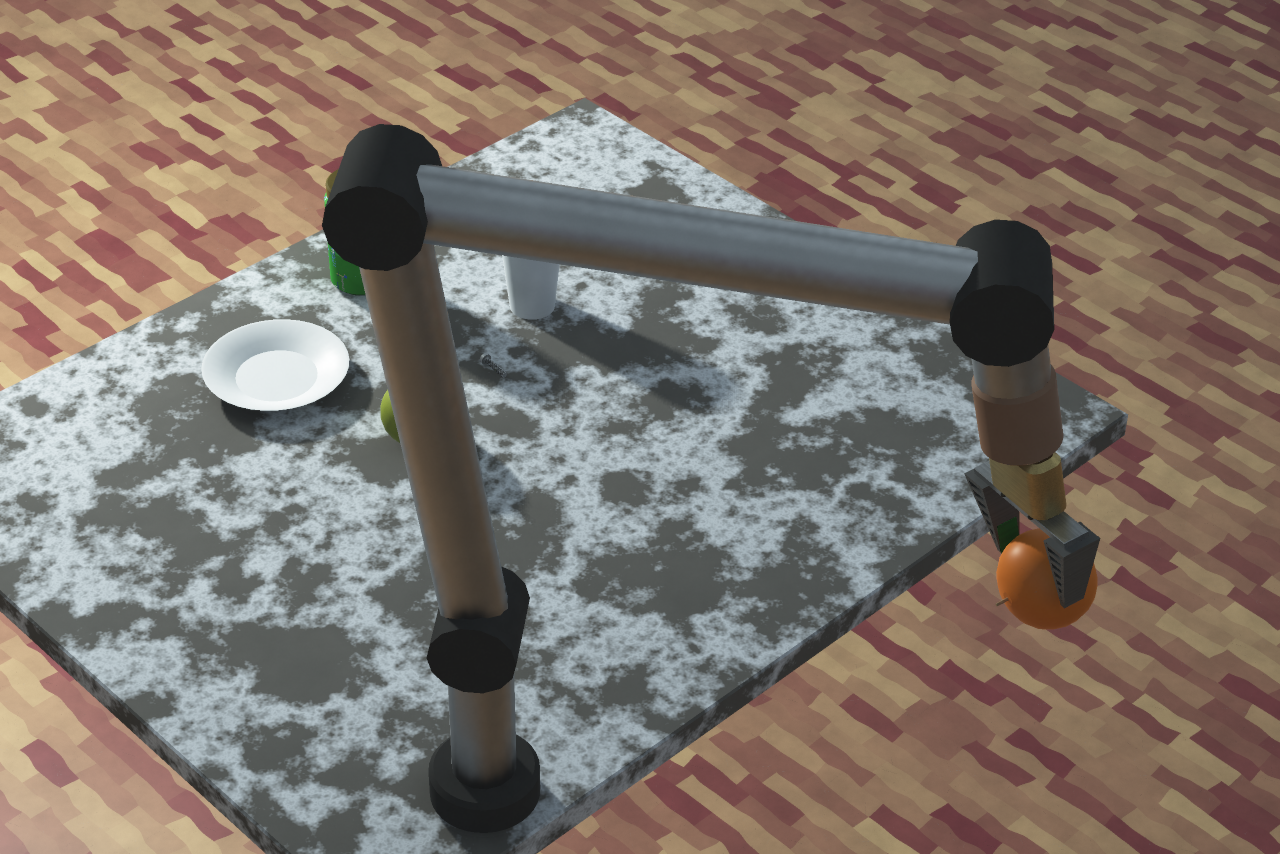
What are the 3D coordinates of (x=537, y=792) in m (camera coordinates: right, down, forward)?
(-0.083, 0.296, 2.057)

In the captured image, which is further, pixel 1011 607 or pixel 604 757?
pixel 604 757

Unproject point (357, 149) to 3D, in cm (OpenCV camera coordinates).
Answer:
(-18.9, -18.6, 169.8)

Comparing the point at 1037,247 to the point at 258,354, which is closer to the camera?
the point at 1037,247

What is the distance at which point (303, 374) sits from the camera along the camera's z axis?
2488mm

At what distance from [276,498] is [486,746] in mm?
452

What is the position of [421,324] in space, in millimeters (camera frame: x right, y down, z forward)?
(-150, -70, 1742)

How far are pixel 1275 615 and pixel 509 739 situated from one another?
183.5 cm

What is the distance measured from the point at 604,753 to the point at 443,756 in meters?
0.140

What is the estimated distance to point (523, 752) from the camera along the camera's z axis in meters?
2.066

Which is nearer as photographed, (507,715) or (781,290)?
(781,290)

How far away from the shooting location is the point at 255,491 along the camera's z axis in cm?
236.0

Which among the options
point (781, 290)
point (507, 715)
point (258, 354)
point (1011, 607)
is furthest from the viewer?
point (258, 354)

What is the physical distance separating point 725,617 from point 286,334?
22.63 inches

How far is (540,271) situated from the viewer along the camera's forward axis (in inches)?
99.34

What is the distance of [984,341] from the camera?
1692mm

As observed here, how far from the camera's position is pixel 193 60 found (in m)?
4.639

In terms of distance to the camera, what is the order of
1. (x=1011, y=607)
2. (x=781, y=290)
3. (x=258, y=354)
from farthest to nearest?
(x=258, y=354) > (x=1011, y=607) > (x=781, y=290)

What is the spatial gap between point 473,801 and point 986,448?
1.751 ft

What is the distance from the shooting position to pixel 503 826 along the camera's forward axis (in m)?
2.040

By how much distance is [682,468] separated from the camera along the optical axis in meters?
2.394

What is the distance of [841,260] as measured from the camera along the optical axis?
5.522 ft

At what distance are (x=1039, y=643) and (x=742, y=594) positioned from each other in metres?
1.335
